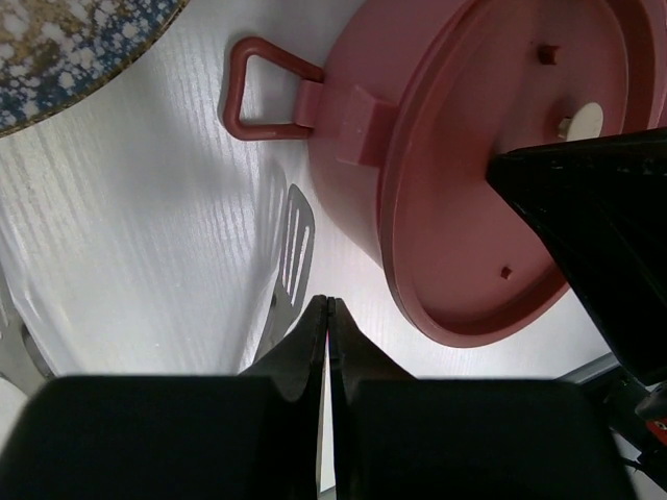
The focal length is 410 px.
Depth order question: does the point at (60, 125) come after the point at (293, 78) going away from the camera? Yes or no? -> no
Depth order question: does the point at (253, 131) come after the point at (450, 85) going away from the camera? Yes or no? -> yes
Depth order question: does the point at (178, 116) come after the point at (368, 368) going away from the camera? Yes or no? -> yes
